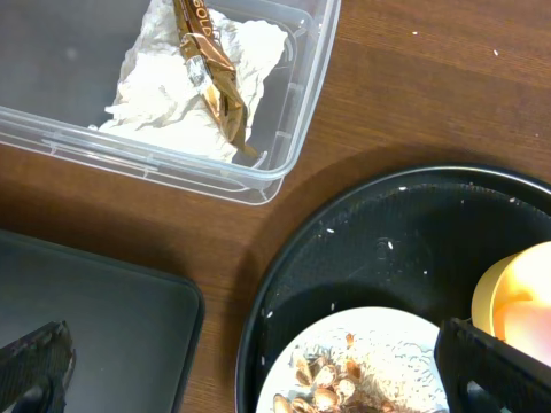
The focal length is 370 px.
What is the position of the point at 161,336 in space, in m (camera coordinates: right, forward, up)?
(-0.094, 0.302, -0.107)

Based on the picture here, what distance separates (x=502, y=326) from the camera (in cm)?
29.2

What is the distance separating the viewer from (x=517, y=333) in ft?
0.899

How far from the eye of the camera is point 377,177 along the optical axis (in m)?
0.320

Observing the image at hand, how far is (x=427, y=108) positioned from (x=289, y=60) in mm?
136

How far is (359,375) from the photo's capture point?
11.80 inches

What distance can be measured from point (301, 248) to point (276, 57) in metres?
0.169

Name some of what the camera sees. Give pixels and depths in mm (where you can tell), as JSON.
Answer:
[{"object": "black rectangular tray", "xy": [40, 303], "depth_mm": 298}, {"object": "crumpled white napkin", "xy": [160, 96], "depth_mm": 308}, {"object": "clear tub", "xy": [286, 162]}, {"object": "round speckled tray", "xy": [395, 231], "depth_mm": 329}, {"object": "shiny brown wrapper", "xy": [212, 73], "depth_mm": 297}]

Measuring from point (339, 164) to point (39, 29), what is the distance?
30.4 centimetres

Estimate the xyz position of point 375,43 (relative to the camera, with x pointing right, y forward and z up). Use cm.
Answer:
(9.6, 36.0, 15.7)

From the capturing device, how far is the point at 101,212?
316 mm

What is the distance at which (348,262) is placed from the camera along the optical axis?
1.058 ft

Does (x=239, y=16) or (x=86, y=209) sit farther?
(x=239, y=16)

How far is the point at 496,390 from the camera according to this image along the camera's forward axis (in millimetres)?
75

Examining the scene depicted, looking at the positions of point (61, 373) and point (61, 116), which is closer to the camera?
point (61, 373)

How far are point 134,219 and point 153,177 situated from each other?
0.040 metres

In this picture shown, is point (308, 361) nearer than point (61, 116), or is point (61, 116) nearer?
point (308, 361)

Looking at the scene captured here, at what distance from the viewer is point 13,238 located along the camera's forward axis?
0.994 feet
